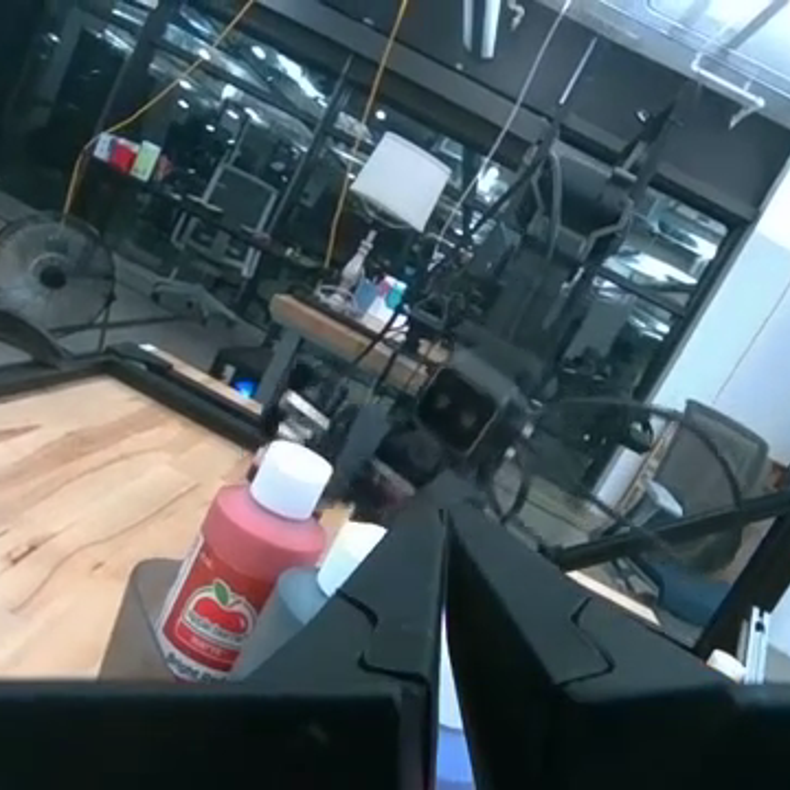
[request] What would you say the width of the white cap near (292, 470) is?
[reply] 2.6 cm
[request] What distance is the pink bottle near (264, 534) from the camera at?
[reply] 26.4 cm
